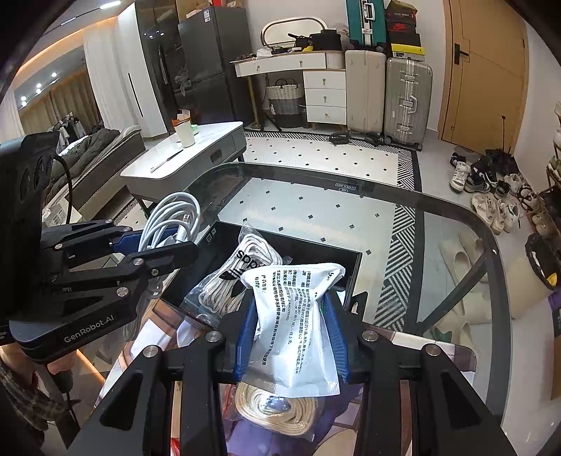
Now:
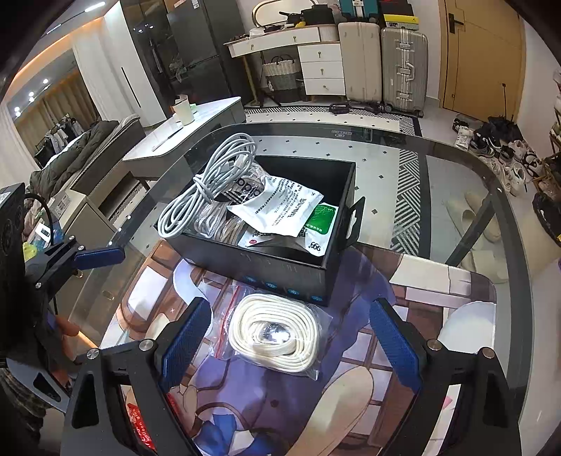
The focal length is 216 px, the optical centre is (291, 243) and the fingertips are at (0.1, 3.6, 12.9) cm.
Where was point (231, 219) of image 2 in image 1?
[236, 296]
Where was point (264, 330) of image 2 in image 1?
[267, 401]
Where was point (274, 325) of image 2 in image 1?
[277, 397]
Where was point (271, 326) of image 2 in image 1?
[273, 398]
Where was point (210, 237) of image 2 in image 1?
[215, 312]
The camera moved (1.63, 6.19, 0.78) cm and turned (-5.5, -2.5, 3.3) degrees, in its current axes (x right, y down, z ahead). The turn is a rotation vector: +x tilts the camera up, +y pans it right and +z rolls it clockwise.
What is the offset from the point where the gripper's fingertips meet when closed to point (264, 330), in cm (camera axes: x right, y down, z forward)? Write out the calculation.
Match in image 1: (267, 401)
Lens distortion: too large to triangulate
Estimated depth ≈ 17.1 cm
Right of the camera ≈ -2.3 cm
Down from the camera ≈ 7.4 cm
Offset = (right, down, depth) - fingertips = (-2.3, 7.4, 17.1) - (0.1, 3.6, 12.9) = (-2.4, 3.8, 4.2) cm
Between the fingers? no
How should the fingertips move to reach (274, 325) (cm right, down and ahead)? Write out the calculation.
Match in image 1: (277, 397)
Lens distortion: too large to triangulate
Estimated depth ≈ 17.5 cm
Right of the camera ≈ -1.4 cm
Down from the camera ≈ 7.0 cm
Offset = (right, down, depth) - fingertips = (-1.4, 7.0, 17.5) - (0.1, 3.6, 12.9) = (-1.5, 3.4, 4.6) cm
Between the fingers? no
